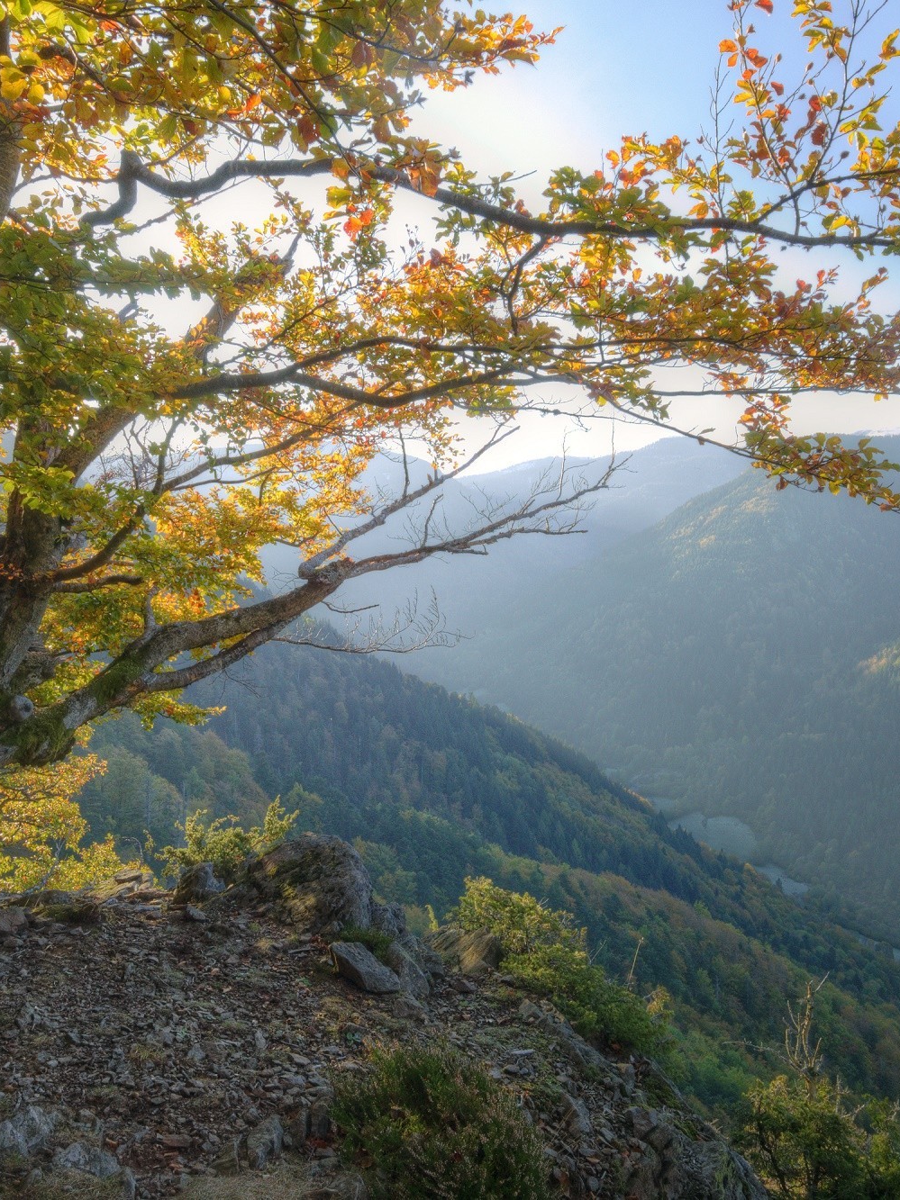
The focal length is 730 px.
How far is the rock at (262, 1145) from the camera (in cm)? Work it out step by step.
Edges: (244, 1159), (282, 1125)
Actual size ≈ 32.5 cm
Apparent size = √((282 − 244)² + (1159 − 1125)²) = 51 px
Distance from the camera = focal length × actual size / apparent size = 730 × 32.5 / 51 = 465.2 cm
